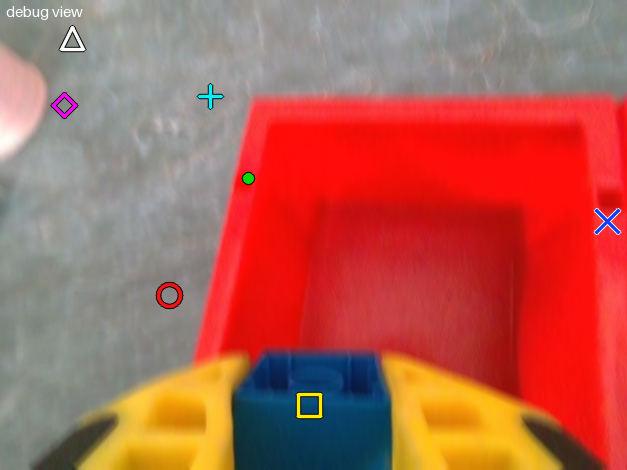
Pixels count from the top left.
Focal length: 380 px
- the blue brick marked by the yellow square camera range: 7 centimeters
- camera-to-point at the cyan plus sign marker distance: 25 centimeters
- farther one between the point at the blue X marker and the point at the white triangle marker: the point at the white triangle marker
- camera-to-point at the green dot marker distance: 13 centimeters
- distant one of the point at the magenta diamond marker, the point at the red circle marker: the point at the magenta diamond marker
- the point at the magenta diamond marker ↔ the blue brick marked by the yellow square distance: 31 centimeters
